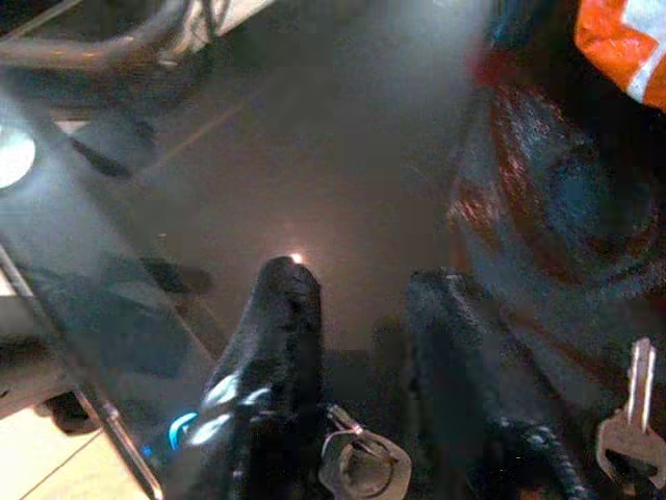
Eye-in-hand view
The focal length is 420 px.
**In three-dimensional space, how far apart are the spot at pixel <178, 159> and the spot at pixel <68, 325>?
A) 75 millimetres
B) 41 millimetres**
A)

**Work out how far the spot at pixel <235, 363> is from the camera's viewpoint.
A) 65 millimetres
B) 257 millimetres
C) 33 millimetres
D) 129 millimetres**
A)

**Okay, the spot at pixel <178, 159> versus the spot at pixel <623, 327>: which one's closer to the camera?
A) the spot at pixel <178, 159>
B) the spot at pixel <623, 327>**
B)

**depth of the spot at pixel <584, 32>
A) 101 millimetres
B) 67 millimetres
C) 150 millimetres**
C)

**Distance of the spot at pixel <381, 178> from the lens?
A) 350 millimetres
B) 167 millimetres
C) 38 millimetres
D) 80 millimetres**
B)

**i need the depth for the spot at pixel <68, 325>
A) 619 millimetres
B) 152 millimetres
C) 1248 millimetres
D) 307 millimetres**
B)

